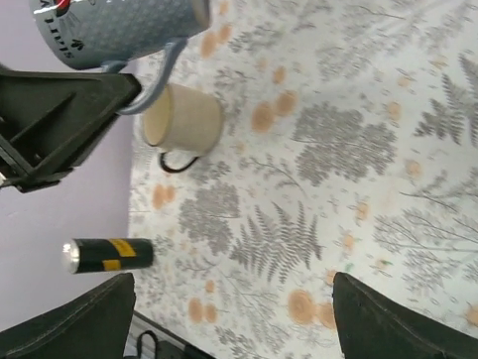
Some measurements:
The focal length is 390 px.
> Q: lateral offset of the mug at (93, 28) from the end effector's fingertips. Roughly is fine.
81 millimeters to the left, more or less.
> If the hand keeps moving straight where it points, how far until the fingertips are level with the mug at (93, 28)? Roughly is fine.
Something like 149 millimeters.
